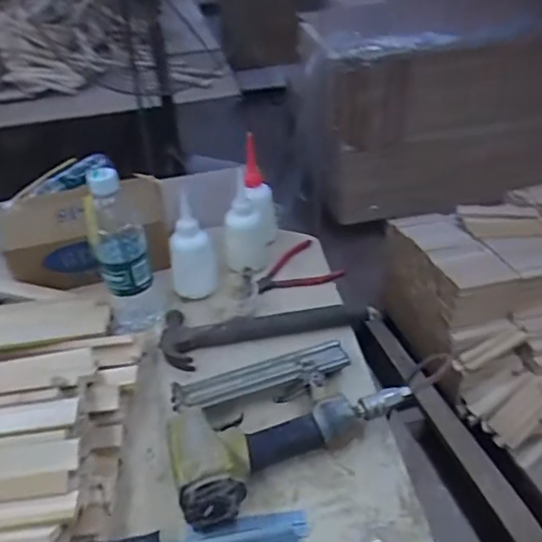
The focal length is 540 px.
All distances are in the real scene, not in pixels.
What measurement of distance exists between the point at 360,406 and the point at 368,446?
0.041 m

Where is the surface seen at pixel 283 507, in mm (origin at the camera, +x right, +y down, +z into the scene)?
(12, 232, 532)

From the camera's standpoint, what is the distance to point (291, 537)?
502mm

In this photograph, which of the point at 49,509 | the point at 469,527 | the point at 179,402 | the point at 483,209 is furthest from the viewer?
the point at 483,209

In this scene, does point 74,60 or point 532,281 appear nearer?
point 532,281

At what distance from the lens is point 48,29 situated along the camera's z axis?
1.821 meters

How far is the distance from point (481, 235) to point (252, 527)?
106.7cm

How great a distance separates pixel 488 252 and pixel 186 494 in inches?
42.07

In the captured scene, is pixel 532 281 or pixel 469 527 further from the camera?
pixel 532 281

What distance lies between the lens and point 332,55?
1.559 metres

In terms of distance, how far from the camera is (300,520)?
521 millimetres

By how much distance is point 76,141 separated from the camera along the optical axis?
5.665 ft

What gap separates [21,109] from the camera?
1.617 m

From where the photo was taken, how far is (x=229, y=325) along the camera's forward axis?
717 mm

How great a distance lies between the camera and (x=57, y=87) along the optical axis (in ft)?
5.292

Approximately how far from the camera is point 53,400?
545mm

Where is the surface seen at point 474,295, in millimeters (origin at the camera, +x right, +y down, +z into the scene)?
(473, 58, 1264)

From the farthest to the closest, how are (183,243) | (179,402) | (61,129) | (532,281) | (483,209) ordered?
(61,129) > (483,209) > (532,281) > (183,243) > (179,402)

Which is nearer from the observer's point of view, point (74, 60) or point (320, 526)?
point (320, 526)

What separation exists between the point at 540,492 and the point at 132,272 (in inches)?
39.64

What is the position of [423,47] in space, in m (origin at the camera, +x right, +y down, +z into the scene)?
(0.458, -0.675, 1.637)

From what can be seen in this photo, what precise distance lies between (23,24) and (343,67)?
106.0 centimetres

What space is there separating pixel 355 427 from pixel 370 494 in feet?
0.231
